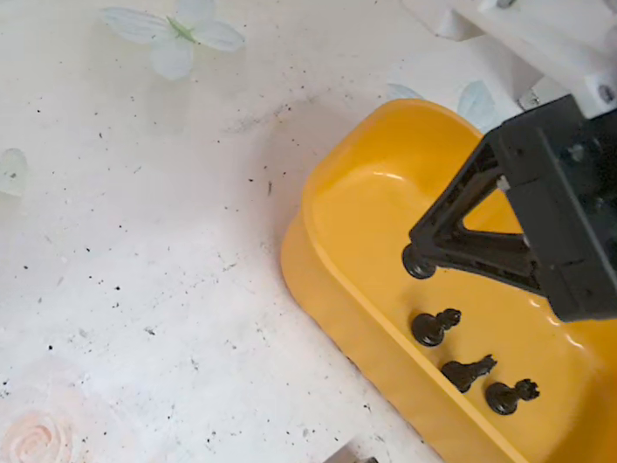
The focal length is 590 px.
the point at 133,335 vs the point at 386,189 nearer camera	the point at 133,335
camera range to the point at 549,128	217 millimeters
distant one of the point at 608,266, the point at 52,206	the point at 52,206
